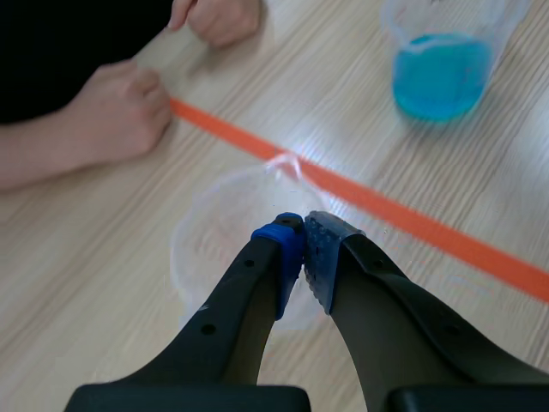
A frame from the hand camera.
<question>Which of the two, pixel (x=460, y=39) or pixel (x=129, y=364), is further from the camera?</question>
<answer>Pixel (x=129, y=364).</answer>
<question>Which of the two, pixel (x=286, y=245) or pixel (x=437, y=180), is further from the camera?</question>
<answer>Pixel (x=437, y=180).</answer>
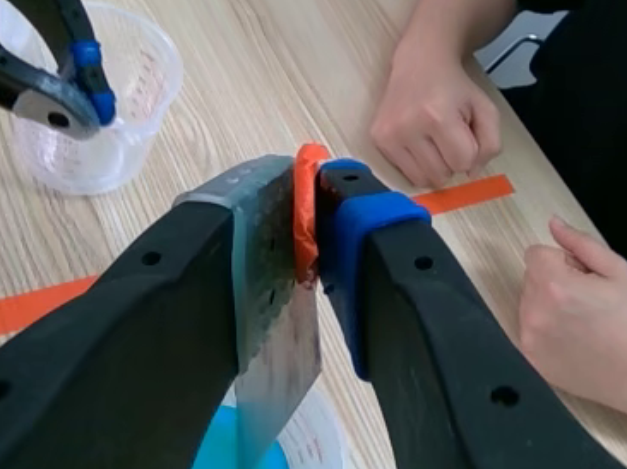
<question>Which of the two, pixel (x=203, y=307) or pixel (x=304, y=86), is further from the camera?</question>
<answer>Pixel (x=304, y=86).</answer>
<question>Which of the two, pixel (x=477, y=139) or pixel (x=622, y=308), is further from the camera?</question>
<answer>Pixel (x=477, y=139).</answer>
